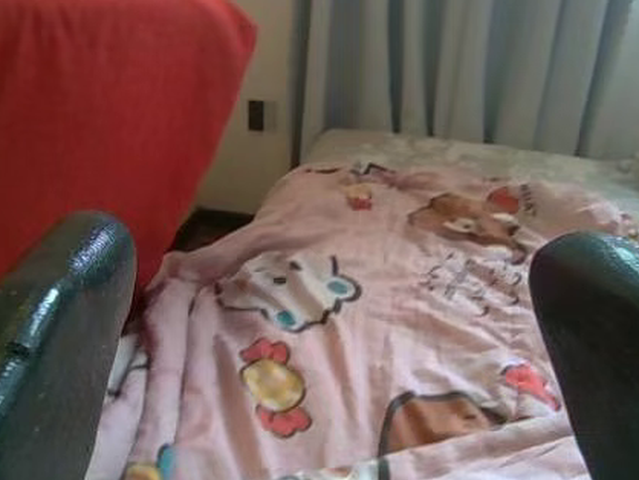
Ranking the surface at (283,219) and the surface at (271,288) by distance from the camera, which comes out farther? The surface at (283,219).
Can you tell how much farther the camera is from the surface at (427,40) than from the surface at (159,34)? ~94.1cm.
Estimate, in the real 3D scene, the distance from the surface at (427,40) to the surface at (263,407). ~109.4cm.
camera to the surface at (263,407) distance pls ~63.8cm.
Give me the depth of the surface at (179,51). ~57.0cm.
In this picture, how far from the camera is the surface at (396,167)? ~128.0cm.
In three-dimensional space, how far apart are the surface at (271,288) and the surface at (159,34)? ~39.8cm.
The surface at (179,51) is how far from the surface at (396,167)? ~76.7cm.
